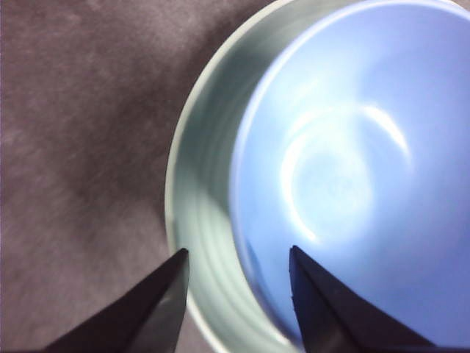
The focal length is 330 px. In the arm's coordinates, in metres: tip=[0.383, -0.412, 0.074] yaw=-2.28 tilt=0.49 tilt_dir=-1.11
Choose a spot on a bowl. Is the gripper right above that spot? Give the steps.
Bowl: pixel (352, 169)
Where the gripper would land: (243, 257)
Offset right in the image ≈ 0.064 m
Offset up in the image ≈ 0.036 m
Image right, in the arm's axes = (cos(yaw), sin(yaw)) = (cos(-2.28), sin(-2.28)) = (-0.651, -0.759)
Image up, in the arm's axes = (-sin(yaw), cos(yaw)) = (0.759, -0.651)
Move = offset right × image right + offset up × image up = 0.064 × (-0.651, -0.759) + 0.036 × (0.759, -0.651) = (-0.014, -0.072) m
New position = tip + move = (0.383, -0.412) + (-0.014, -0.072) = (0.369, -0.484) m
Distance to move = √((-0.014)² + (-0.072)²) = 0.073 m
Lined up (within 0.02 m)? 0.073 ≥ 0.02, so no
